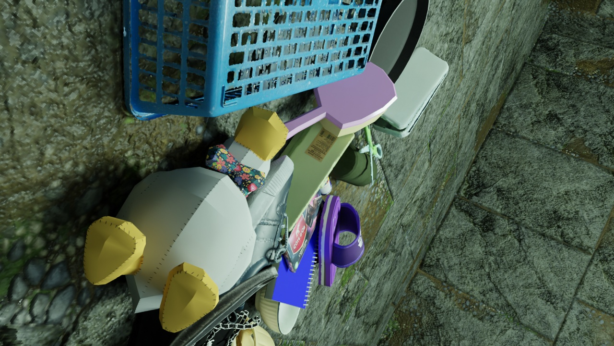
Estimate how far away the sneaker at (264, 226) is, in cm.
59.8
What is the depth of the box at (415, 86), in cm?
96.6
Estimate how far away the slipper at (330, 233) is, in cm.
89.5
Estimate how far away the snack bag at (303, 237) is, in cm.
75.4
